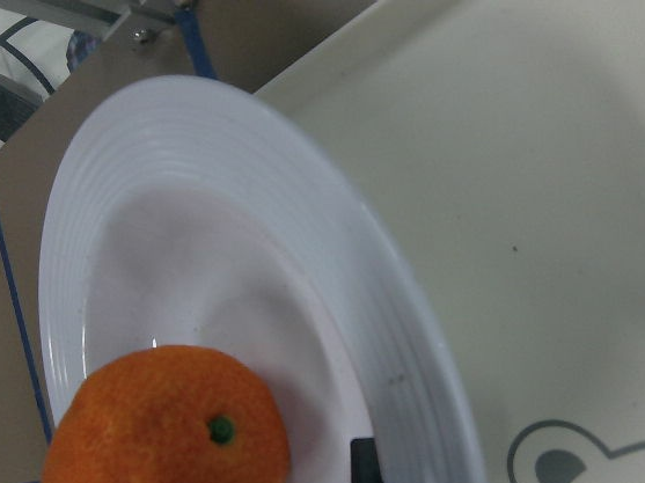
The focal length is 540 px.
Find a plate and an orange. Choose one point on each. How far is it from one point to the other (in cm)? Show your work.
Plate: pixel (204, 226), depth ≈ 16.2 cm
Orange: pixel (168, 454), depth ≈ 13.7 cm
Offset across the image ≈ 6.0 cm
Depth offset = 16.2 - 13.7 = 2.5 cm
Distance = √(offset across the image² + depth offset²) = √(6.0² + 2.5²) = 6.5 cm
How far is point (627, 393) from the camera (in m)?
0.162
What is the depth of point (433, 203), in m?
0.187
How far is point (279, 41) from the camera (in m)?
0.222
